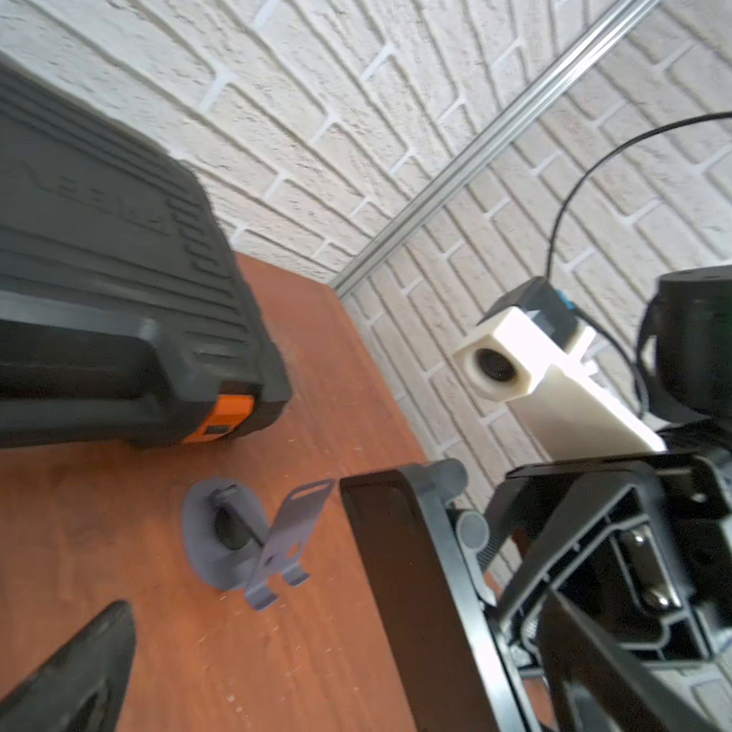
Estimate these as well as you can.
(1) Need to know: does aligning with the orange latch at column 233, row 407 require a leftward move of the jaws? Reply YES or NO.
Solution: YES
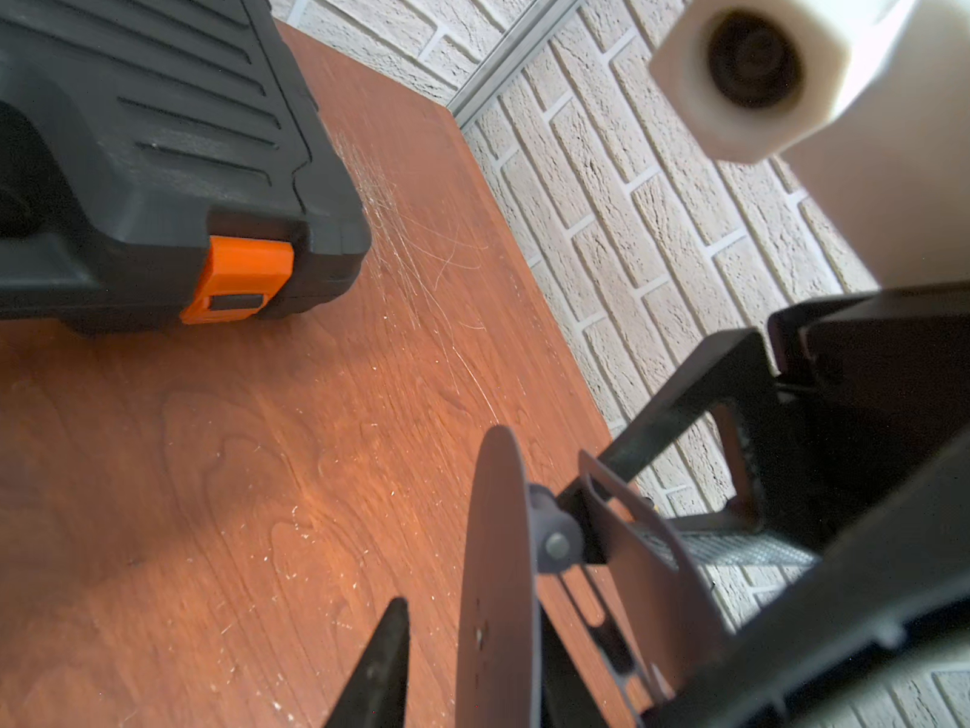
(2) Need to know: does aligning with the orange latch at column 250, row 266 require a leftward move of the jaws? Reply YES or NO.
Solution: YES
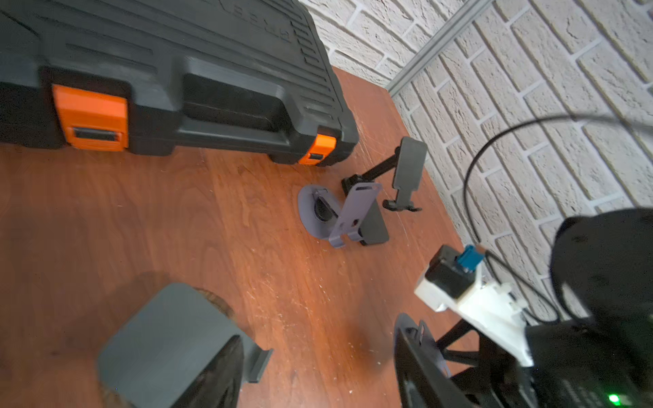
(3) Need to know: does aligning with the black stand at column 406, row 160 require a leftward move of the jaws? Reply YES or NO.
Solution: NO
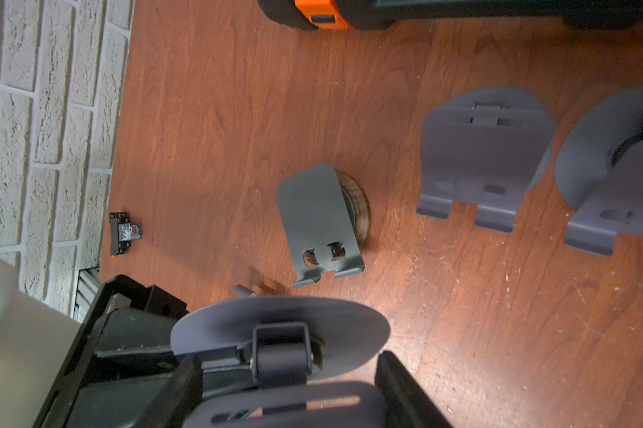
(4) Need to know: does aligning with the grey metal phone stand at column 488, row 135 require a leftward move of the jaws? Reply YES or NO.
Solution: NO
